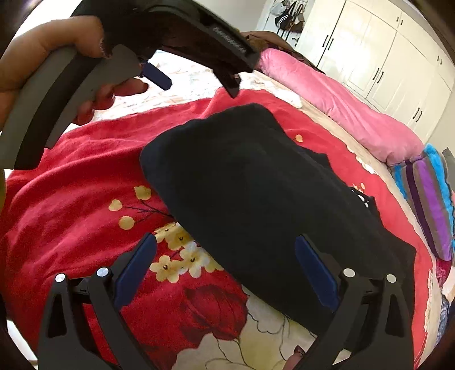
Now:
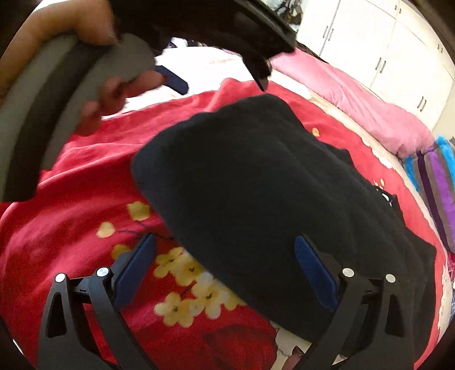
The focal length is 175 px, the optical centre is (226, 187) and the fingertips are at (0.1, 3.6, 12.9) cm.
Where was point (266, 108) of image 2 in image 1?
[252, 115]
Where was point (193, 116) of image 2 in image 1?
[190, 121]
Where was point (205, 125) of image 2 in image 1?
[197, 130]
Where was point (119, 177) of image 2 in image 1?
[128, 166]
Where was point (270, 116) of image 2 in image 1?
[254, 123]
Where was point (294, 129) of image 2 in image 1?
[276, 135]
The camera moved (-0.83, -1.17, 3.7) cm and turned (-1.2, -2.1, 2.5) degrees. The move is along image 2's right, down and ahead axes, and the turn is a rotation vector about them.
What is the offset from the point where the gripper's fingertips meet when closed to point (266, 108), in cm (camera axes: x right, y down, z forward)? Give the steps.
In image 1: (252, 115)
Lens distortion: too large to triangulate
Estimated depth ~ 18.5 cm
Right of the camera ~ 4.8 cm
Down from the camera ~ -9.2 cm
From the fingertips = (right, down, depth) - fingertips = (4.8, -9.2, 18.5) - (0.1, 3.6, 12.9) = (4.7, -12.8, 5.6) cm
Would the fingertips close on that exact spot? no
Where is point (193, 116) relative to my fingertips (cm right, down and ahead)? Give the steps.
In image 1: (190, 121)
Lens distortion: small
Without the rotation = (190, 121) rotated by (1.2, 2.1, -2.5) degrees = (193, 119)
Disparity in y = 119 - 116 = 3 px, too small to triangulate
Estimated depth ~ 13.0 cm
Right of the camera ~ -2.6 cm
Down from the camera ~ -5.7 cm
From the fingertips = (right, down, depth) - fingertips = (-2.6, -5.7, 13.0) - (0.1, 3.6, 12.9) = (-2.7, -9.3, 0.1) cm
Would the fingertips close on that exact spot? no
